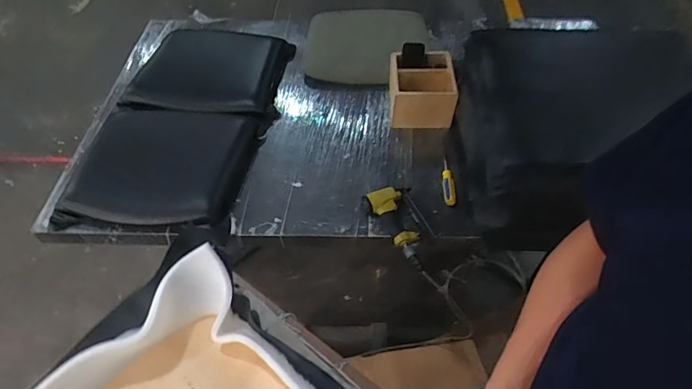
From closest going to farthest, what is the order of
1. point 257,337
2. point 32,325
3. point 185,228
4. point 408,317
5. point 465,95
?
1. point 257,337
2. point 185,228
3. point 465,95
4. point 408,317
5. point 32,325

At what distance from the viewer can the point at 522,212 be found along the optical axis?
3.322 ft

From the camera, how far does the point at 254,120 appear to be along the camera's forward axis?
1422mm

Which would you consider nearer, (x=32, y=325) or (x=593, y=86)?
(x=593, y=86)

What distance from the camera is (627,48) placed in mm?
1257

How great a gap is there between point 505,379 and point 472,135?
2.474ft

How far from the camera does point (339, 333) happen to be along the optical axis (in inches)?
66.69

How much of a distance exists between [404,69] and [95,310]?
163.7 cm

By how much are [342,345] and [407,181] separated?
75.7cm

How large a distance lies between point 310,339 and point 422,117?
0.883m

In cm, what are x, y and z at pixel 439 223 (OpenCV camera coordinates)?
(25.1, 7.9, 117.2)

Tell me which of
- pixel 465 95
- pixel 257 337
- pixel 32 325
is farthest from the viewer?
pixel 32 325

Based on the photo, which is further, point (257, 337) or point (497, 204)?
point (497, 204)

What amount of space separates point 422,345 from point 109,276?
150.4 centimetres

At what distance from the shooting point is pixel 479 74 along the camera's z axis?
126.9 centimetres

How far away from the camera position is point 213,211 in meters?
1.183

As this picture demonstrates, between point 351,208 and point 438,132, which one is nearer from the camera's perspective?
point 351,208

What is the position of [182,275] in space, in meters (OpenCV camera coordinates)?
(-0.235, 0.116, 0.627)

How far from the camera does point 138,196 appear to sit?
1.228m

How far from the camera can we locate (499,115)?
113.6 centimetres

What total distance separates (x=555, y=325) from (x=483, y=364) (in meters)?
1.039

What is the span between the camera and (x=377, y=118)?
4.723ft

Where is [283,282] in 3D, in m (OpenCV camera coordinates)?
(-0.278, 0.391, 1.945)
